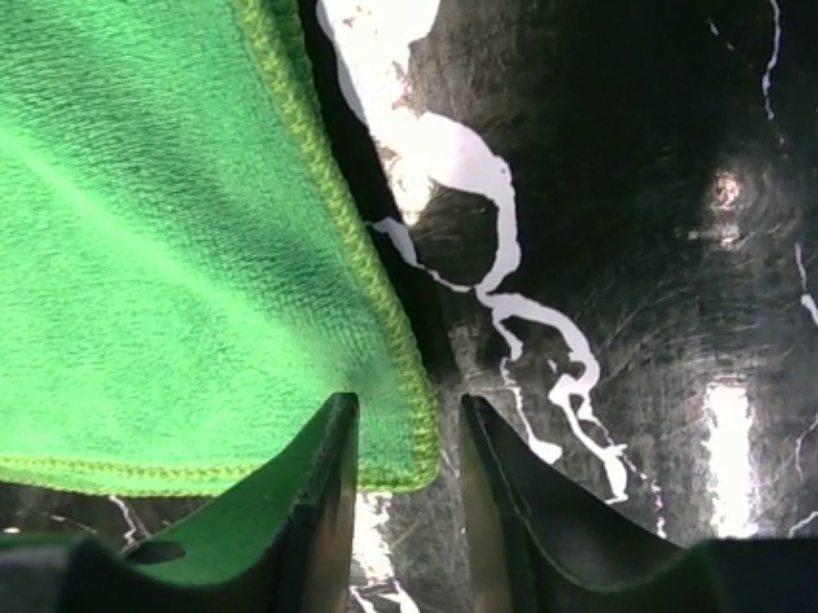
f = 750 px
> How far across, left or right, is the green towel at x=87, y=261 from the jaws (centimetres)? Answer in JSON. Positive means right.
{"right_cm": -6.6}
> How much approach distance remains between the fingertips and the green towel at x=87, y=261 (centimetres)? Answer in JSON.
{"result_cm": 2.8}
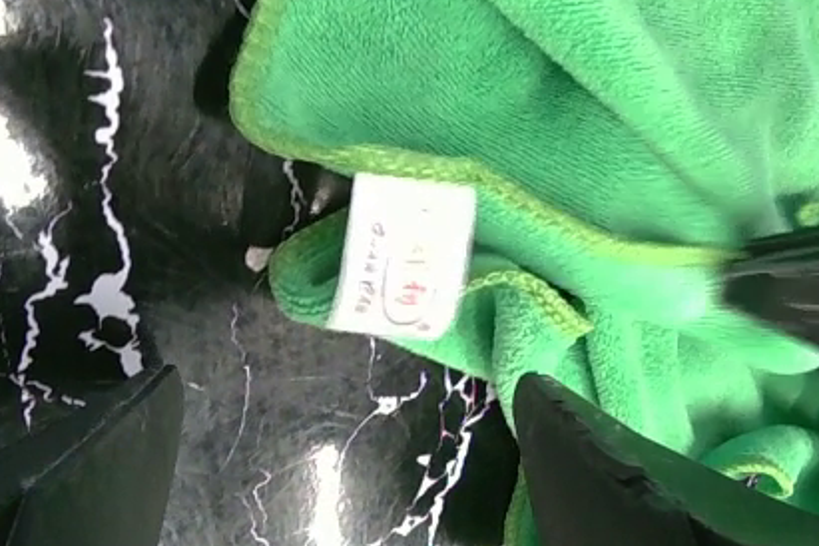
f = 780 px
> How far across, left or right, is the green towel at x=560, y=10 from the jaws (centimetres)? Answer in JSON. Use signs: + is right.
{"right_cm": 4.2}
> How much approach distance remains between the fingertips and the green towel at x=560, y=10 (centimetres)? Answer in JSON.
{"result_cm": 6.1}
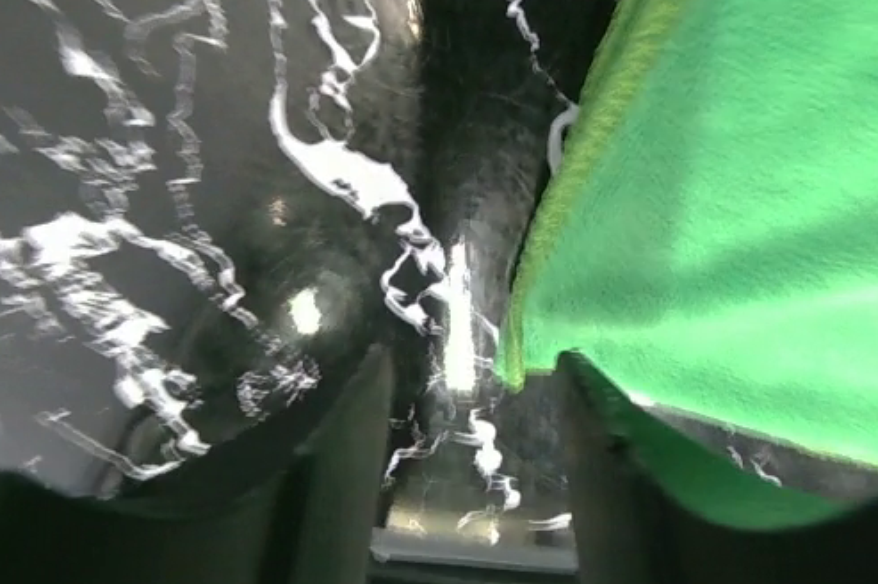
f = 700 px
> How far across, left or right, is the green towel at x=789, y=237 from the jaws (centimetres)? Answer in JSON. Positive means right.
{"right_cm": 6.3}
> How much approach distance remains between the fingertips and the green towel at x=789, y=237 (centimetres)? Answer in JSON.
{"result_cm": 1.2}
